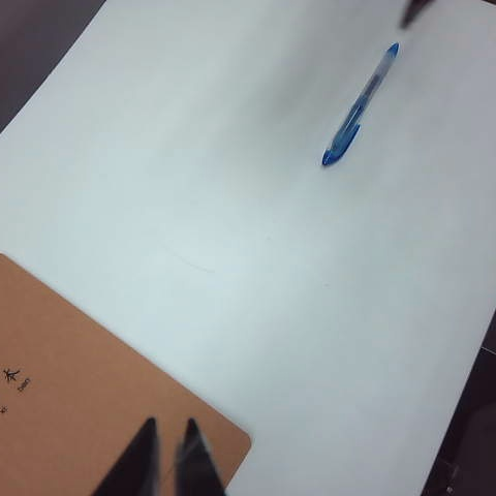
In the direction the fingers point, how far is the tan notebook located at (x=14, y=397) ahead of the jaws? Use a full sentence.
Along the tool axis, the tan notebook located at (x=14, y=397) sits beyond the tool tip by 182 mm.

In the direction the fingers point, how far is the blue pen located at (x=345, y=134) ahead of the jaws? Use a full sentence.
Along the tool axis, the blue pen located at (x=345, y=134) sits beyond the tool tip by 340 mm.

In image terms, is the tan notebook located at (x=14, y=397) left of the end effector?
Yes

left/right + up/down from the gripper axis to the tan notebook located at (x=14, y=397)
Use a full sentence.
Aligning the claw with the tan notebook located at (x=14, y=397) in the gripper frame takes 138 mm left and 181 mm down.

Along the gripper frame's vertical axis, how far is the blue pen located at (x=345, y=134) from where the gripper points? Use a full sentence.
The up/down offset of the blue pen located at (x=345, y=134) from the tool axis, in the end effector's frame, is 31 mm down.

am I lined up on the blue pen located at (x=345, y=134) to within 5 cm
No

